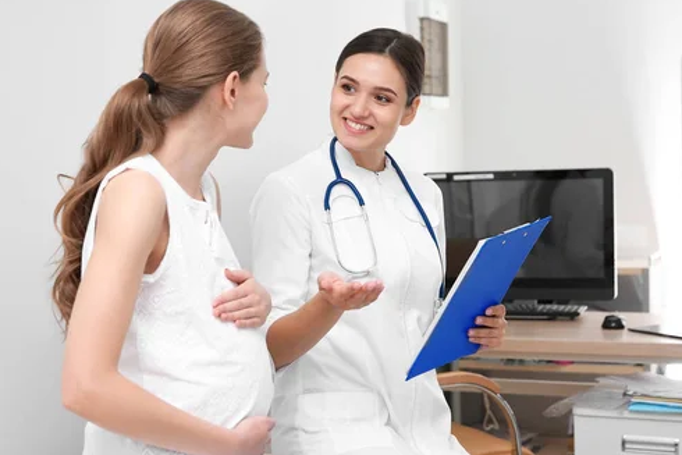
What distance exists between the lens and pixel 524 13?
179 inches

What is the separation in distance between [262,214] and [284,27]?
3.30 ft

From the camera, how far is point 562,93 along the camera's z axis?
4546 mm

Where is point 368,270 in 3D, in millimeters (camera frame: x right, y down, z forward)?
(51, 81, 1977)

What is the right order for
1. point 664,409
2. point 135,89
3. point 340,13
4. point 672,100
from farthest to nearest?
point 672,100
point 340,13
point 664,409
point 135,89

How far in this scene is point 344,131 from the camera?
2090 mm

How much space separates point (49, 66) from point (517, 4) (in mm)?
2950

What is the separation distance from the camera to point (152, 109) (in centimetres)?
148

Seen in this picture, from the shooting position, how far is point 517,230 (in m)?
1.80

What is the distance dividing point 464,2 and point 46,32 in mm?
2896

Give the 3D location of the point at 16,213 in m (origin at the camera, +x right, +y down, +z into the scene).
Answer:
(-0.59, -0.03, 1.89)

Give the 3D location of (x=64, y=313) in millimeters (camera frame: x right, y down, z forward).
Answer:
(-400, 125, 1517)

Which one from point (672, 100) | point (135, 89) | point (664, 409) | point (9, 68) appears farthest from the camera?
point (672, 100)

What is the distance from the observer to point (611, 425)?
8.99 feet

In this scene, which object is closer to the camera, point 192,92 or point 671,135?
point 192,92

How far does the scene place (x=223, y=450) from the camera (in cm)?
135

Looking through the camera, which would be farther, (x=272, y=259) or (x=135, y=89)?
(x=272, y=259)

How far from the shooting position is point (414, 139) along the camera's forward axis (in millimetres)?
3863

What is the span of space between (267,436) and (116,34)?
106 cm

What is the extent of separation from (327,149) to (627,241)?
8.96ft

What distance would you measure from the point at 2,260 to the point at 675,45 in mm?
3501

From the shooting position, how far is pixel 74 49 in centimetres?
204

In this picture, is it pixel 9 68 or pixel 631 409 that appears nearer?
pixel 9 68
